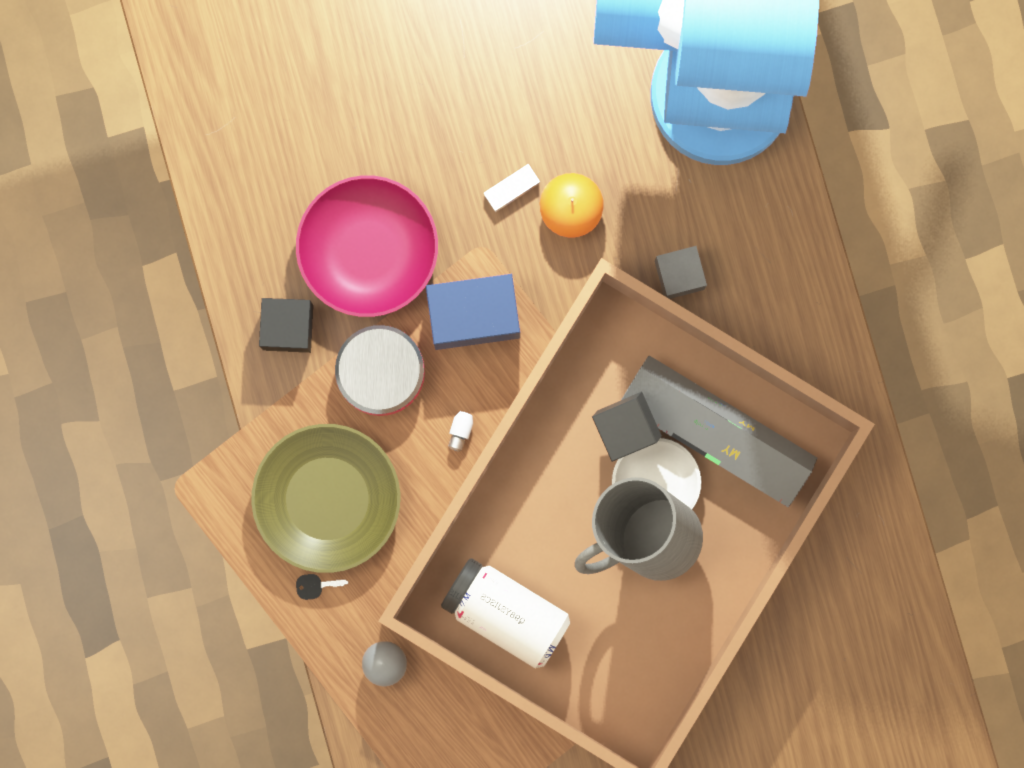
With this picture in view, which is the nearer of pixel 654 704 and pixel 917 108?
pixel 654 704

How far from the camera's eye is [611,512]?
2.686m

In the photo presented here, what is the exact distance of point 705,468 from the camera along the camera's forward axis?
276.6 cm

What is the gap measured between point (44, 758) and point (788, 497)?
133.7 cm

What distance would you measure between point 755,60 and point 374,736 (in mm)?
762

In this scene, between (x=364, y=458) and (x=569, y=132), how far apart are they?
0.374 meters

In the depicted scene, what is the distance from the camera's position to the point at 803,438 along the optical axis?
2.769 meters

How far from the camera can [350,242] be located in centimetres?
278.4

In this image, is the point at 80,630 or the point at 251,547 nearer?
the point at 251,547

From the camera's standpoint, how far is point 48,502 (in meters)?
3.707

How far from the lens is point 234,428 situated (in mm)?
3715

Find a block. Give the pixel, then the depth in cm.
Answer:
(473, 311), 272.2 cm

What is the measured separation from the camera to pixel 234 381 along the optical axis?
2777 mm

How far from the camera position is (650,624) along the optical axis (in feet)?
9.037

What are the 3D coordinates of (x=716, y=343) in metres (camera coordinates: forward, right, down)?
(2.726, 0.194, -0.038)

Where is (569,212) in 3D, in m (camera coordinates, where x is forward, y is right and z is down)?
(2.734, 0.055, -0.163)

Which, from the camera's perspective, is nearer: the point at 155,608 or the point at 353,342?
the point at 353,342

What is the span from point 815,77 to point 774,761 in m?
1.267
